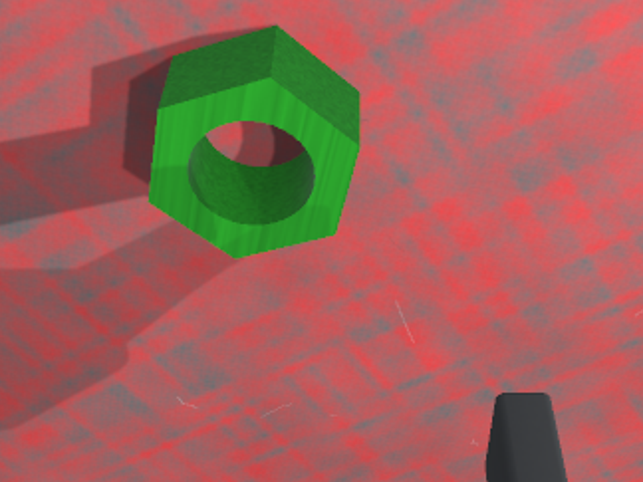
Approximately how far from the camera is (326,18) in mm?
186

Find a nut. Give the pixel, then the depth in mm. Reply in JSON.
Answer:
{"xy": [241, 191], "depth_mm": 201}

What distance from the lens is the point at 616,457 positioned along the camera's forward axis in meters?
0.272

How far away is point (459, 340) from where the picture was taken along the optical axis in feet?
0.796

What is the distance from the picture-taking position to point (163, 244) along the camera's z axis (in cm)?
22.4

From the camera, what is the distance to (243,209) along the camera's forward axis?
0.647 feet

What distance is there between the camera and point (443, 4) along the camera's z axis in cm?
18.4
